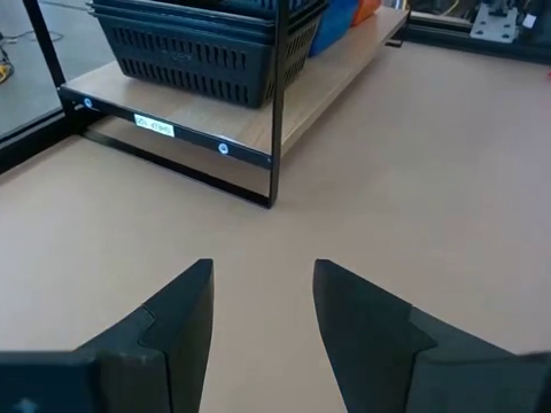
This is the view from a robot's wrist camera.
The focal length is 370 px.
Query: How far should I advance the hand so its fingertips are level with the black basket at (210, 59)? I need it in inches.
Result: around 7.4 inches
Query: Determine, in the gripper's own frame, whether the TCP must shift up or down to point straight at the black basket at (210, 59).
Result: up
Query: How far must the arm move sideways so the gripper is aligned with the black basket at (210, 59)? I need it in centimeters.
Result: 2.5 centimeters left
